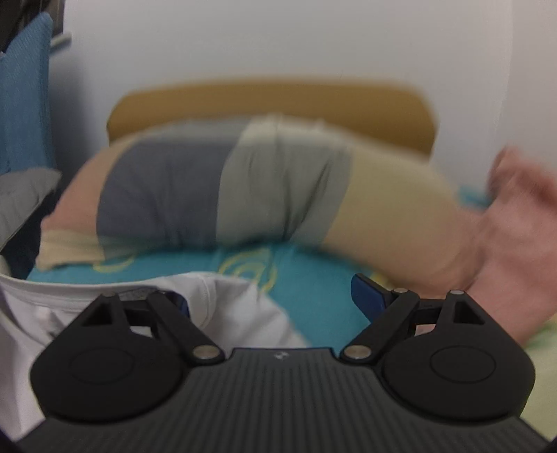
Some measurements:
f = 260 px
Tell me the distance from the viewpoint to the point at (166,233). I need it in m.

Roughly 0.284 m.

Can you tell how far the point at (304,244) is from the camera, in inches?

Roughly 11.8 in.

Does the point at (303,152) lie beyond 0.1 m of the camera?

Yes.

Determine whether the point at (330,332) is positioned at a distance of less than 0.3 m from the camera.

Yes.

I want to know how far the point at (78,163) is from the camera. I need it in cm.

Roughly 76.9 cm.

